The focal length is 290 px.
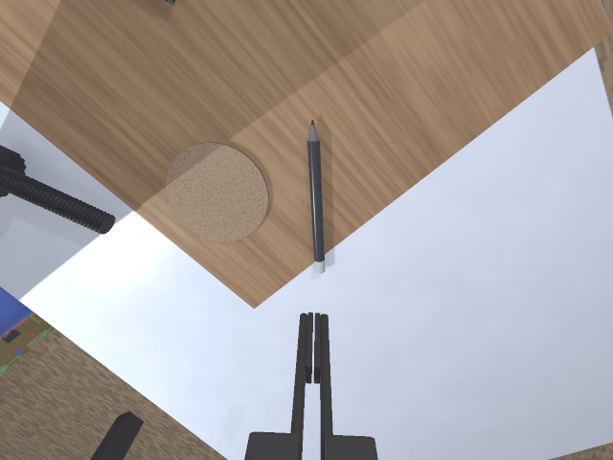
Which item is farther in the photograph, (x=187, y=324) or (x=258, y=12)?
(x=187, y=324)

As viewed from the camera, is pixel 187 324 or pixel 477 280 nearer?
pixel 477 280

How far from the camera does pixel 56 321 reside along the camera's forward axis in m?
0.349

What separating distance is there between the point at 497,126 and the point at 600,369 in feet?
1.081

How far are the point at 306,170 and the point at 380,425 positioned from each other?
1.221ft

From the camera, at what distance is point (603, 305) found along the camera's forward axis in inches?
11.92

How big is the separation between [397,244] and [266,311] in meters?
0.161

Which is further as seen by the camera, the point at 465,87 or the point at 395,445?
the point at 395,445

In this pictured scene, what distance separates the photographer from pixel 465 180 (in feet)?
0.837

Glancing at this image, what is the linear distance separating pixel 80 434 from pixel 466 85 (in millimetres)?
2486

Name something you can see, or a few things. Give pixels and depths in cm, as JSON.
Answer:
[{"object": "coaster", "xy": [216, 192], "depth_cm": 26.6}, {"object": "bolt", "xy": [48, 195], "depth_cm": 24.7}, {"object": "pen", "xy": [316, 198], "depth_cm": 25.7}]

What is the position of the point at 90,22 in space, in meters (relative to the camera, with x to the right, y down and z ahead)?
(-0.163, -0.156, 0.218)

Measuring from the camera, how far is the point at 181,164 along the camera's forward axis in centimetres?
25.6

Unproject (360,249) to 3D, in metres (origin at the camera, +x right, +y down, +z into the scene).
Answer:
(0.054, 0.020, 0.289)

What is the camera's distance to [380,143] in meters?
0.245

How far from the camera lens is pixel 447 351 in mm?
340

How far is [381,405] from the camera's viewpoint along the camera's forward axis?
1.265 ft

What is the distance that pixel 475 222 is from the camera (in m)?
0.271
